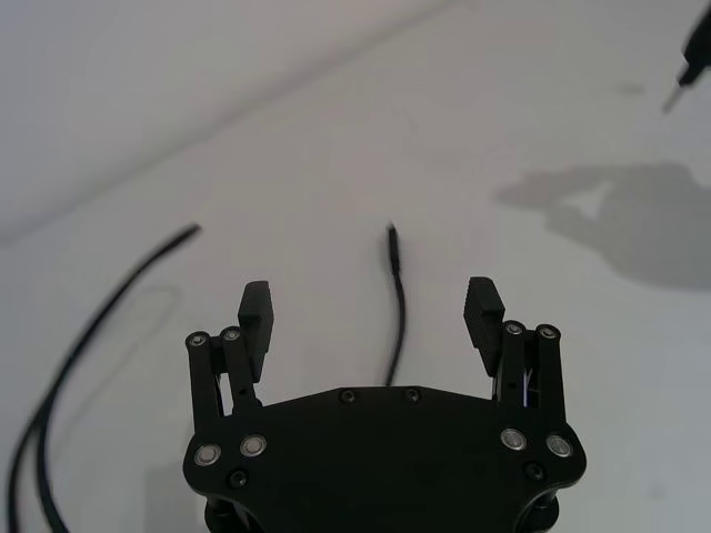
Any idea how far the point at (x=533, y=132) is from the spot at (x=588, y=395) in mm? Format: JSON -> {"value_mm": 231}
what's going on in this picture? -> an open black gripper is over a pale surface with a thin black cable between its fingers and more black cable off to the left.
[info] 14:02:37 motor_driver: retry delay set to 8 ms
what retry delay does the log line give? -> the retry delay is 8 ms.
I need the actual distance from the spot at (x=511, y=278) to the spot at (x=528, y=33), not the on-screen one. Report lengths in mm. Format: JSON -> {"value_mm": 362}
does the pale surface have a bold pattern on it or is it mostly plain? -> it's mostly plain, with just some soft shadows and faint smudges.
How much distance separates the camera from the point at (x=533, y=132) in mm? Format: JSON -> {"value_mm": 358}
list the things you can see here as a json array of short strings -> ["black gripper", "black cable in the middle", "black cables on the left", "pale surface", "shadow", "dark pointed object in the top right corner"]
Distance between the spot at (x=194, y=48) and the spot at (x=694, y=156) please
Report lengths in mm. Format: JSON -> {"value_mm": 464}
